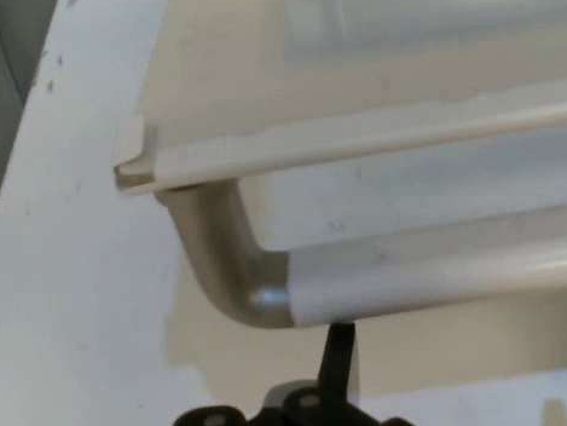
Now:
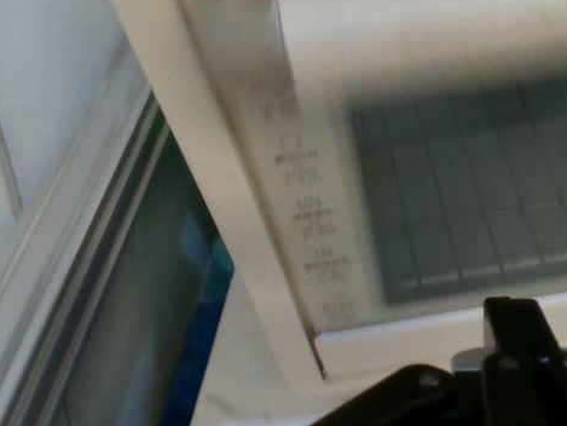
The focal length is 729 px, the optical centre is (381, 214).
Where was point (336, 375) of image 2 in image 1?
out of view
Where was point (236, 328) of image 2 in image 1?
out of view
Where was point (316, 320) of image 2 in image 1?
out of view
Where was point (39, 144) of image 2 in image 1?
out of view
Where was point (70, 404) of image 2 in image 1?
out of view
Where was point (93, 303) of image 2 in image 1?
out of view
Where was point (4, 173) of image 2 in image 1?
out of view
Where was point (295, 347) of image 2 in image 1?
out of view
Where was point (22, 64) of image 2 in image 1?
out of view
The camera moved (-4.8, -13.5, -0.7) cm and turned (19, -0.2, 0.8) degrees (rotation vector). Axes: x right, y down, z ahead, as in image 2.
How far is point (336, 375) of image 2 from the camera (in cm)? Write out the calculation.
Same point in image 1: out of view, so can't triangulate
Depth ≈ 39.1 cm
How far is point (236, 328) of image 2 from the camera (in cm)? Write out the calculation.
Same point in image 1: out of view, so can't triangulate
Depth ≈ 46.8 cm
